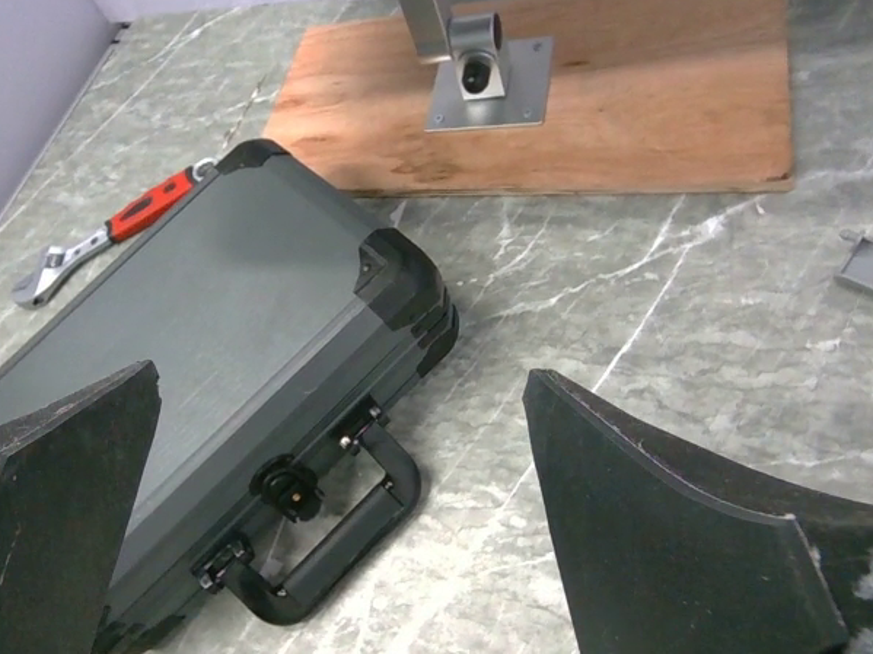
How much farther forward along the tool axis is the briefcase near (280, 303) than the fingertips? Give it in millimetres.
174 mm.
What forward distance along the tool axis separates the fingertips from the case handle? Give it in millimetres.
25 mm.
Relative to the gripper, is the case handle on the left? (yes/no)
Yes.
